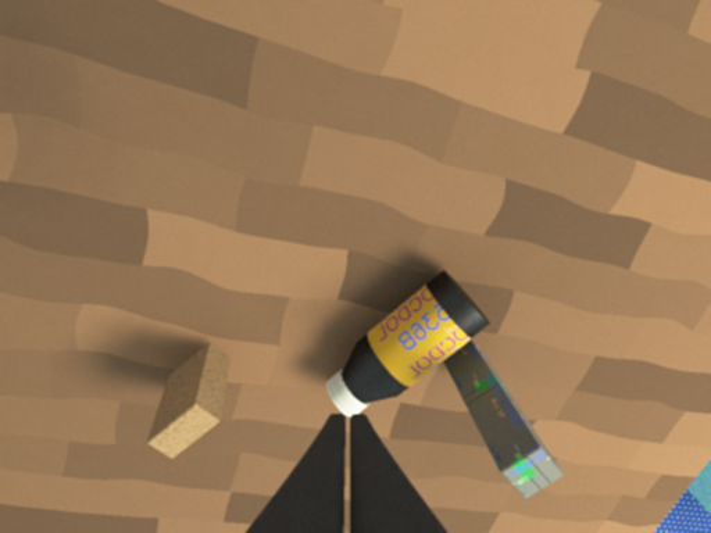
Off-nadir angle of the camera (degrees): 26
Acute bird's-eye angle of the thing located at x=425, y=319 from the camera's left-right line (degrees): 42
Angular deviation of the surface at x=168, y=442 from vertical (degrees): 90
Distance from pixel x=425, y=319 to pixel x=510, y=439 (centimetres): 8.1
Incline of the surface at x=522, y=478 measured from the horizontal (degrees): 0
